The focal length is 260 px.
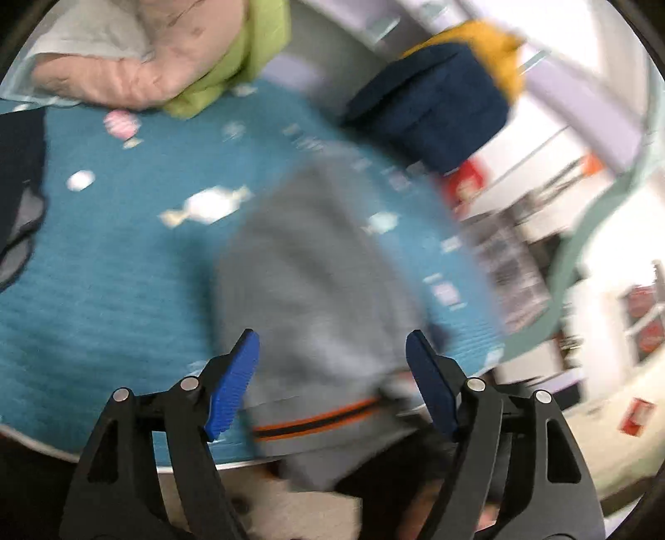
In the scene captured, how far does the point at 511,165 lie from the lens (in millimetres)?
1516

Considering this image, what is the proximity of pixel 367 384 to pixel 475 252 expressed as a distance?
103.6 cm

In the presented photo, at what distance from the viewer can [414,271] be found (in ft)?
2.23

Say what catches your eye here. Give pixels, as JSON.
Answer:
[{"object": "teal quilted bed", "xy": [104, 266]}, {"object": "dark garment", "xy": [19, 187]}]

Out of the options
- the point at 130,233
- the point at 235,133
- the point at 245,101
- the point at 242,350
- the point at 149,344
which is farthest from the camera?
the point at 245,101

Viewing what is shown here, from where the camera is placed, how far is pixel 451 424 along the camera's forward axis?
0.215 feet

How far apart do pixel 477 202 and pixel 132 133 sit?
7.126 ft

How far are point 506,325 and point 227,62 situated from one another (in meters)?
1.29

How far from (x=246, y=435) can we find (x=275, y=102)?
933mm

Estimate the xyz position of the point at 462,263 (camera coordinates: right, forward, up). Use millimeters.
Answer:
(577, 1031, 16)

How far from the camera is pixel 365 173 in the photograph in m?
0.84

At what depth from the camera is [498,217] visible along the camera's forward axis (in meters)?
1.00

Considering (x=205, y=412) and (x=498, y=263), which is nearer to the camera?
(x=205, y=412)

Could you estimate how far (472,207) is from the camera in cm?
172.6

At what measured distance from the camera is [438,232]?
1.02 meters

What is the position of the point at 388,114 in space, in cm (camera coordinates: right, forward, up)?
(19.2, 75.0, 52.7)

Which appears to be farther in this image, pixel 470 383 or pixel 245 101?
pixel 245 101

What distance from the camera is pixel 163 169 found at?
13.04 inches
